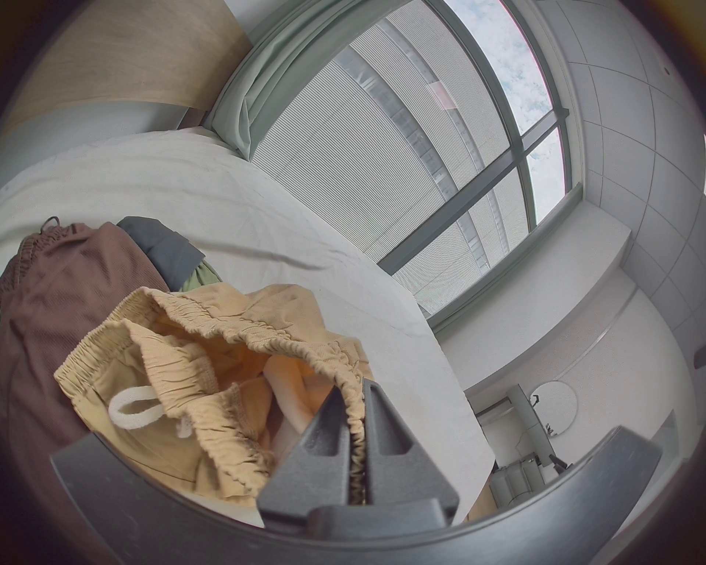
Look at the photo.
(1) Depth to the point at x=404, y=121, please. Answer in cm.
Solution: 94.2 centimeters
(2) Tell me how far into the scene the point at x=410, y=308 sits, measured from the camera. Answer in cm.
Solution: 132.9 centimeters
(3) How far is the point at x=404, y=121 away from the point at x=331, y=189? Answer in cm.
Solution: 64.6 centimeters
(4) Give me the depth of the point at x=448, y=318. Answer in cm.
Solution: 197.9 centimeters
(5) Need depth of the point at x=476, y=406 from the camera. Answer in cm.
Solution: 188.3 centimeters
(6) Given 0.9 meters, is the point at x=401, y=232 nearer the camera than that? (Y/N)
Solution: N
